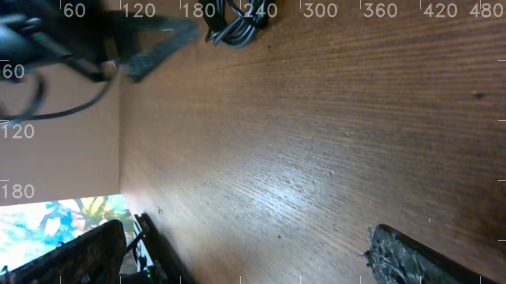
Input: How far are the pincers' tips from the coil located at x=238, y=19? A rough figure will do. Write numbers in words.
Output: Seventeen centimetres
